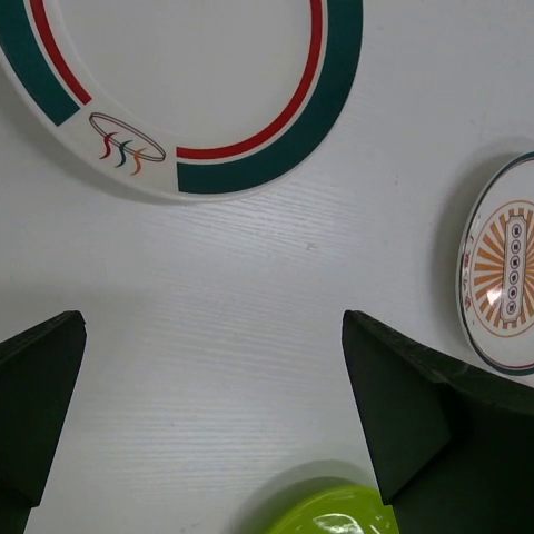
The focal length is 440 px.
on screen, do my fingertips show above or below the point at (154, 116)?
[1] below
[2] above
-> 1
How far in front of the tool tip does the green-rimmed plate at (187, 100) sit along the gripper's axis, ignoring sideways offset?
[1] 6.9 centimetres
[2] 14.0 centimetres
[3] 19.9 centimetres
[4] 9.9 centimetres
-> 2
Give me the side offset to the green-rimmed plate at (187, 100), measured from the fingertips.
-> left by 1.5 centimetres
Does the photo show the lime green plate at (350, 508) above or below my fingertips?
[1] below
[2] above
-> 1
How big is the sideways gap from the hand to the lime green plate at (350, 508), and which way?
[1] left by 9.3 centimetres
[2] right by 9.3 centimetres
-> 2
